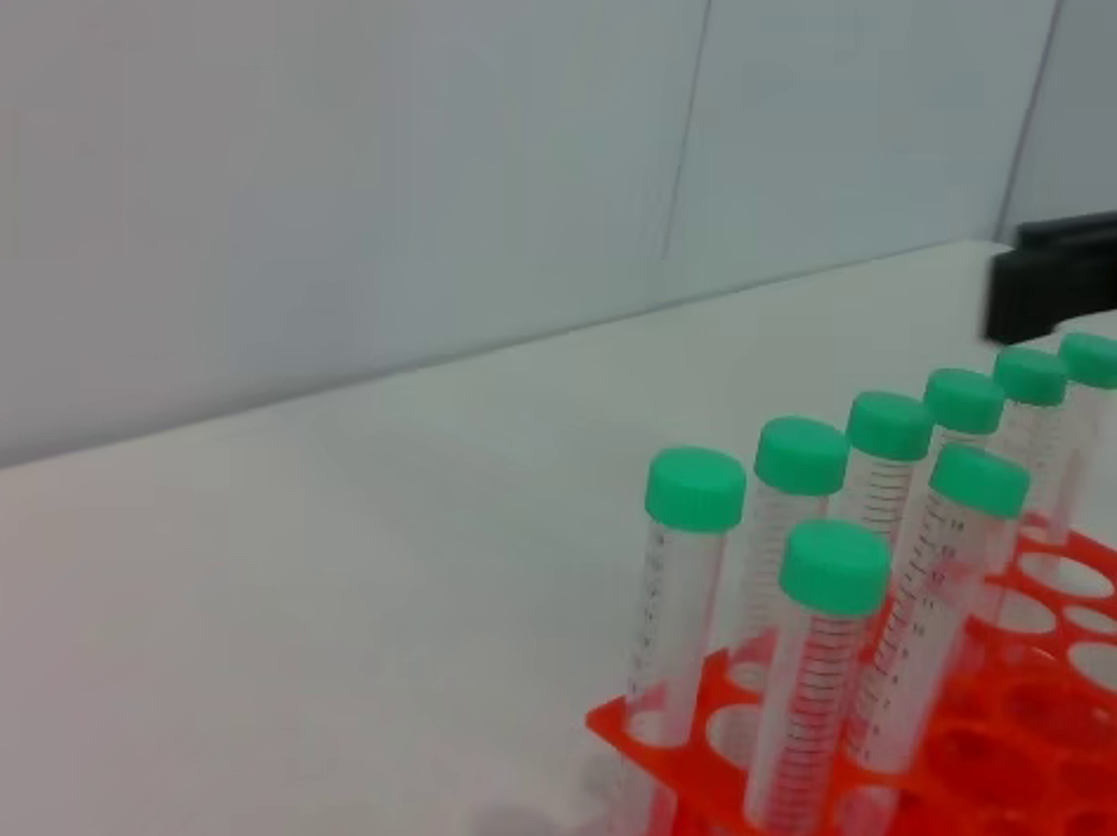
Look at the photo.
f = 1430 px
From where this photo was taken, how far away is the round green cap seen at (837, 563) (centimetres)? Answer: 27.6 centimetres
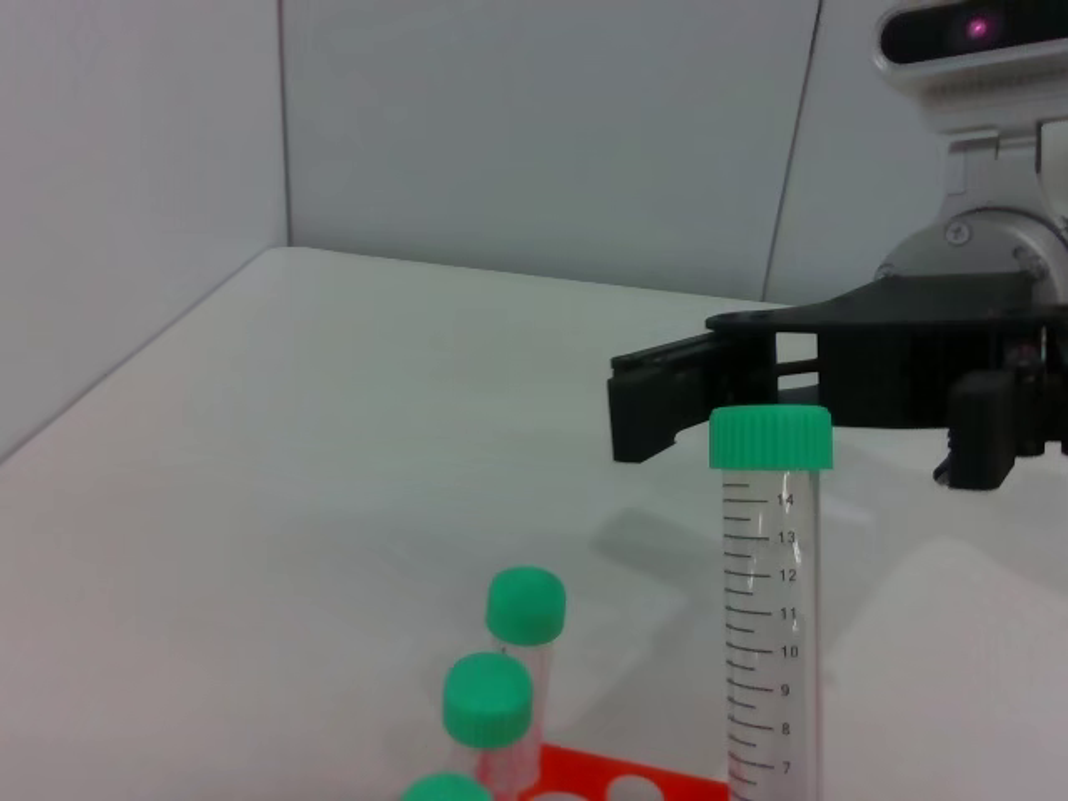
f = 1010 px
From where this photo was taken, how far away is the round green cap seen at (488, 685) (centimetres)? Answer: 23.4 centimetres
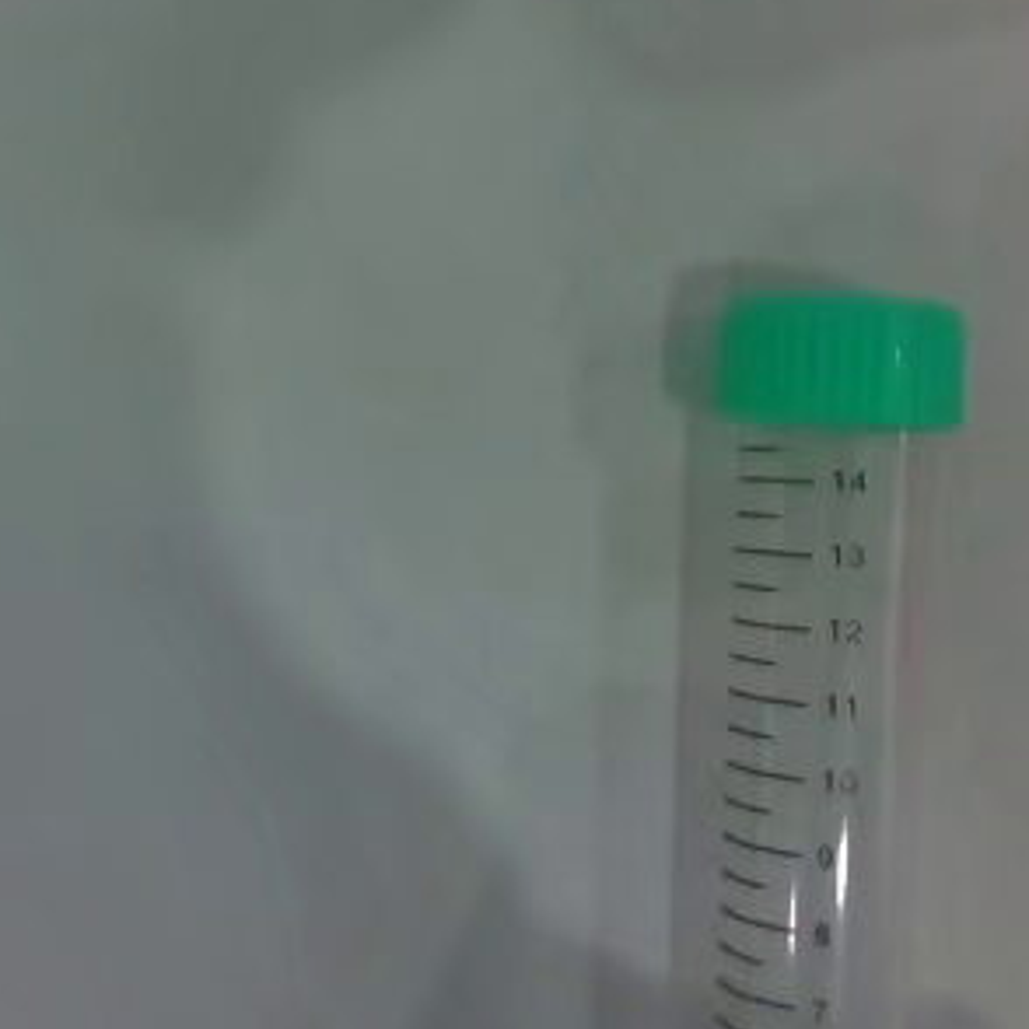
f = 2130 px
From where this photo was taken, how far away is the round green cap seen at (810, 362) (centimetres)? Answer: 19.4 centimetres
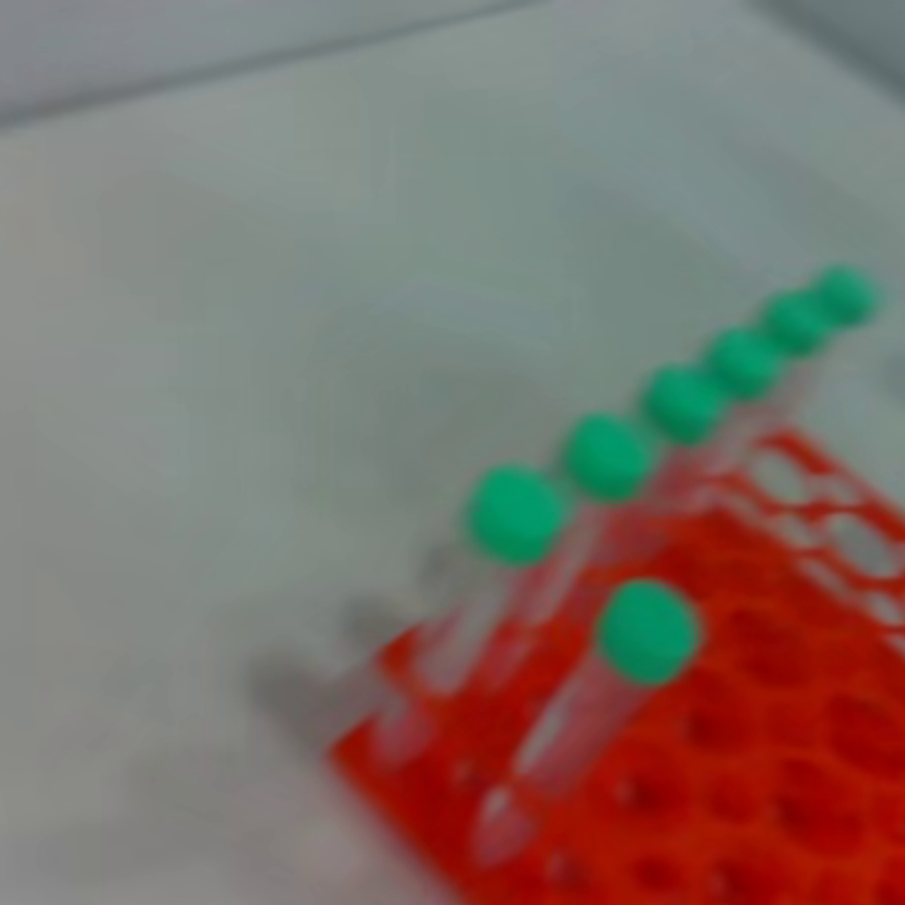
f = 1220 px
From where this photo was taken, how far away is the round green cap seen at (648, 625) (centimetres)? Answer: 25.6 centimetres
